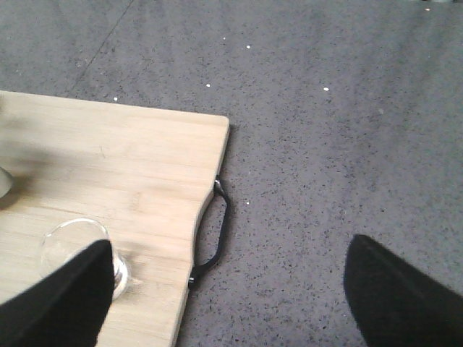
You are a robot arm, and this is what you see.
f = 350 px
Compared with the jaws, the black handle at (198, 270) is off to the left.
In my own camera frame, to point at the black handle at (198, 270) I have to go down.
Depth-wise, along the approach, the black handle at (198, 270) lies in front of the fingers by one hundred fifty-two millimetres.
